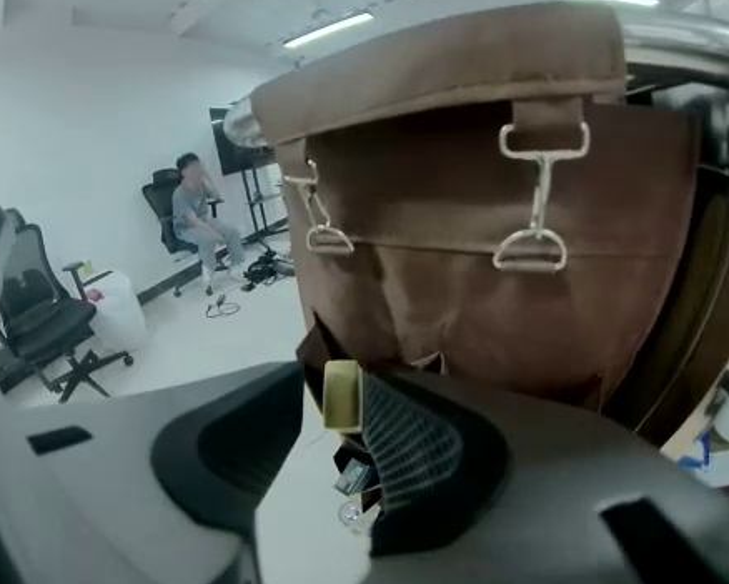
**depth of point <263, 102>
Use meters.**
0.098m.

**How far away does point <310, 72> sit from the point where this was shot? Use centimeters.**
8.3cm.

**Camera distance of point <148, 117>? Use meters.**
1.642m.

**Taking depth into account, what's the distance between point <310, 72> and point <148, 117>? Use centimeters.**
321.4cm.

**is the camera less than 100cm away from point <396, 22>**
No.

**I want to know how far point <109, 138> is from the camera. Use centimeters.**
137.6cm.

